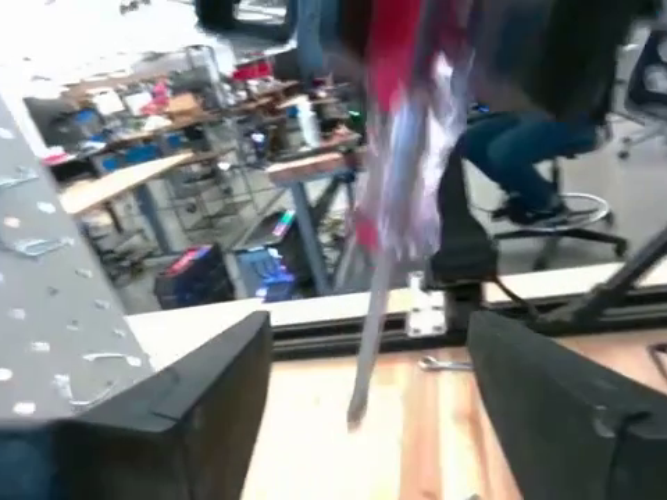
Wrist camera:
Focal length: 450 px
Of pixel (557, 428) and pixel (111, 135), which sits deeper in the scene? pixel (111, 135)
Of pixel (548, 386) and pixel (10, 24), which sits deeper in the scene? pixel (10, 24)
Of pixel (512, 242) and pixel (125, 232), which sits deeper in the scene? pixel (125, 232)
